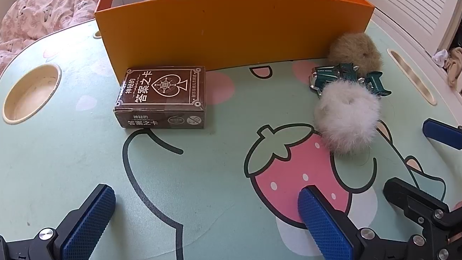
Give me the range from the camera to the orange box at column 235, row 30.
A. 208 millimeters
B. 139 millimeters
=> B
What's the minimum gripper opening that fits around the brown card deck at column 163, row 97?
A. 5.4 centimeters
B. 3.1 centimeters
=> A
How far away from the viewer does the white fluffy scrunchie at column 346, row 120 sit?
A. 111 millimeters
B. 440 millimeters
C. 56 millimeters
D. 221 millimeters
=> A
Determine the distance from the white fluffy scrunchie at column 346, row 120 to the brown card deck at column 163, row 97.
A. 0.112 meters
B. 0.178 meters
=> A
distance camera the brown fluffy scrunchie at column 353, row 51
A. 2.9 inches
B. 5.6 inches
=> B
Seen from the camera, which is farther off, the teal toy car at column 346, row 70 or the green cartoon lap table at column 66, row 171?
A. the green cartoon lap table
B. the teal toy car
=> B
